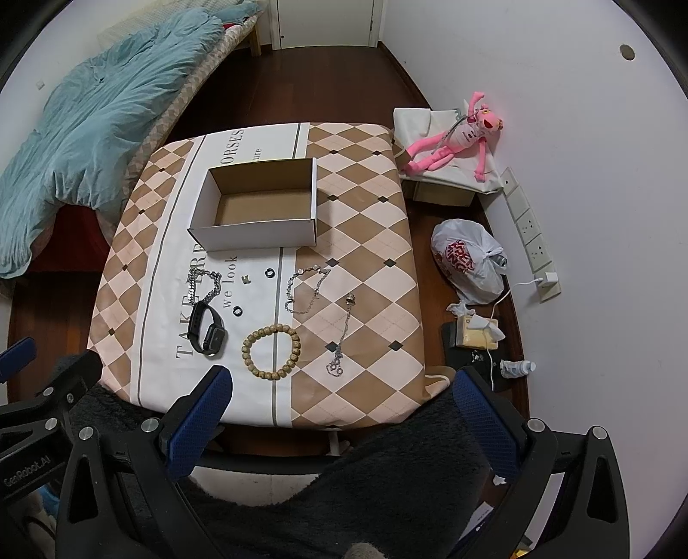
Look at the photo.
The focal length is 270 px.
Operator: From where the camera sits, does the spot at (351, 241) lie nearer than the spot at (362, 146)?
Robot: Yes.
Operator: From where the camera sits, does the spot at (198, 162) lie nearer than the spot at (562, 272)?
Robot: Yes.
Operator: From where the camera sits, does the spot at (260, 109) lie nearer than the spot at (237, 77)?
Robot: Yes.
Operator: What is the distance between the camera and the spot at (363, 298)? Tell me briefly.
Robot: 0.367 m.
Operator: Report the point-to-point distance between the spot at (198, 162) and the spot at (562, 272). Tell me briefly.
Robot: Roughly 0.924 m in a straight line.
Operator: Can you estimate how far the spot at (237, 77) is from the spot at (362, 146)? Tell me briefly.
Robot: About 1.761 m, straight-line.
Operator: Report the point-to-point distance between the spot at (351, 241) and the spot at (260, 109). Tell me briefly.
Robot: ~1.313 m
